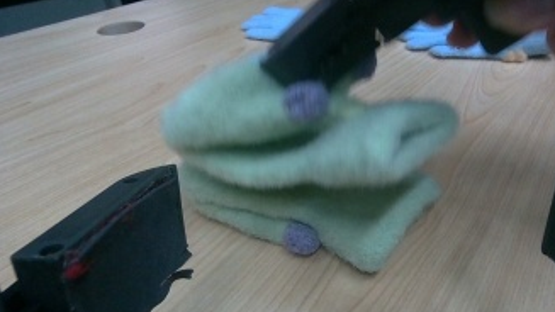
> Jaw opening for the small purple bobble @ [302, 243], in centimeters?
1.5
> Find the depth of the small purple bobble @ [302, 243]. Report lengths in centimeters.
15.1
